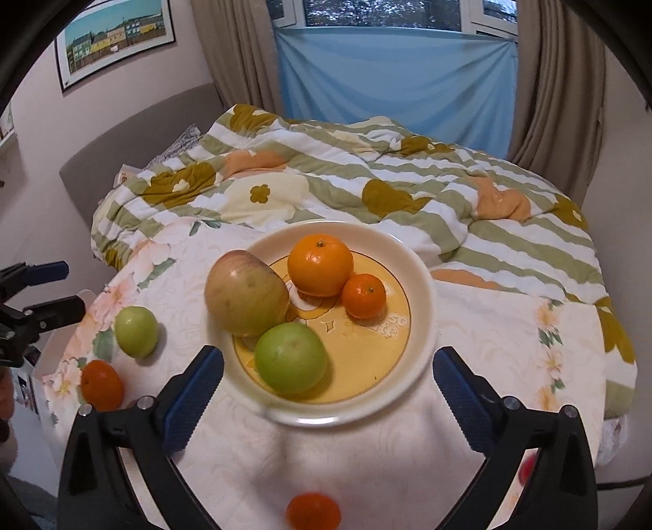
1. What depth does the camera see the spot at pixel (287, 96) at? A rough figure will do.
about 1.26 m
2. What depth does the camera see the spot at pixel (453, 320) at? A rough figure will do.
about 0.21 m
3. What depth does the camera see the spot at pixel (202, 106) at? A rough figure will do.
about 1.14 m
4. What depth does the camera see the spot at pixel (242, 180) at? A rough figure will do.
about 0.73 m
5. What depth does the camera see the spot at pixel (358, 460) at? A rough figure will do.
about 0.15 m
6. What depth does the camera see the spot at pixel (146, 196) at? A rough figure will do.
about 0.76 m
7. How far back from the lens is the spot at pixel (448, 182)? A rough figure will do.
about 0.65 m
